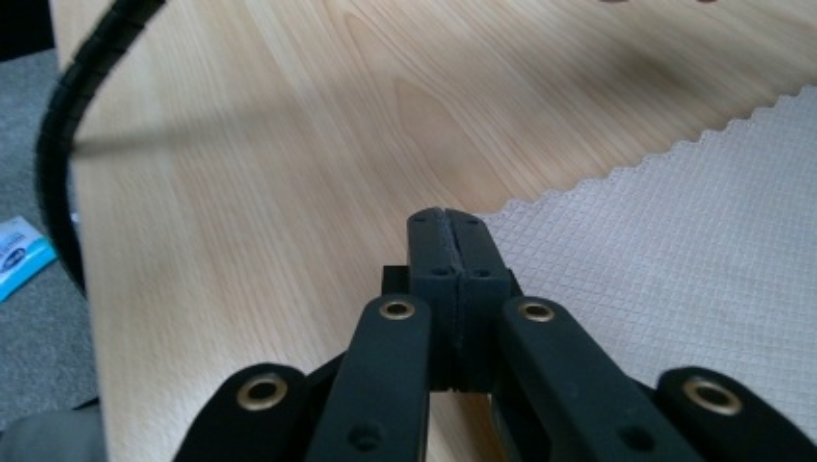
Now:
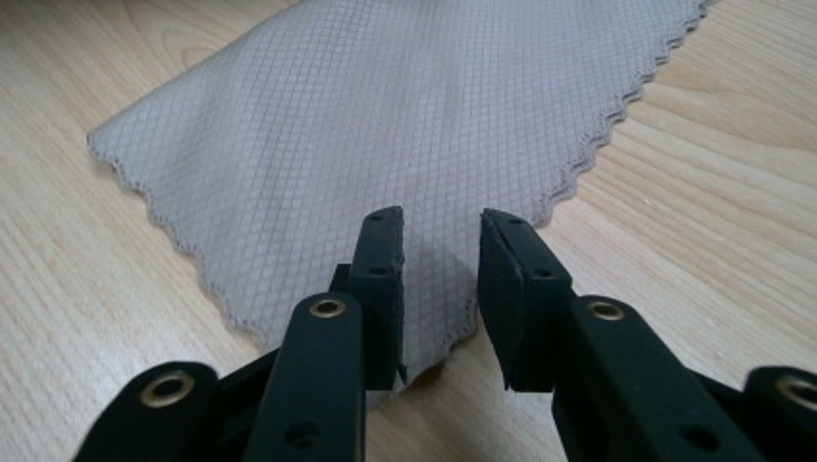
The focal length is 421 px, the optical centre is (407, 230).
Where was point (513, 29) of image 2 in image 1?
out of view
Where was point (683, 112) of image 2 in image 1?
out of view
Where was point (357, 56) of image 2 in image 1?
out of view
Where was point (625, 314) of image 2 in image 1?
on the gripper
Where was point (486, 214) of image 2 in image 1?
on the gripper
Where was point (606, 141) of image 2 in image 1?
out of view
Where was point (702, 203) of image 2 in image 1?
out of view
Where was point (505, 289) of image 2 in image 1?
on the gripper
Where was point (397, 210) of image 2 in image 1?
on the gripper
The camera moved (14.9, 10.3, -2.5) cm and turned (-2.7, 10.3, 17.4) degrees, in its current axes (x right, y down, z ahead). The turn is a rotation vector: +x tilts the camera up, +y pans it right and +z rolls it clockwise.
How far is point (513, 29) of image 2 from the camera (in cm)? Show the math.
Same point in image 1: out of view, so can't triangulate
Depth by eye ≈ 16.8 cm
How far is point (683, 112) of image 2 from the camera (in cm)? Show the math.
Same point in image 1: out of view, so can't triangulate
Depth by eye ≈ 14.8 cm
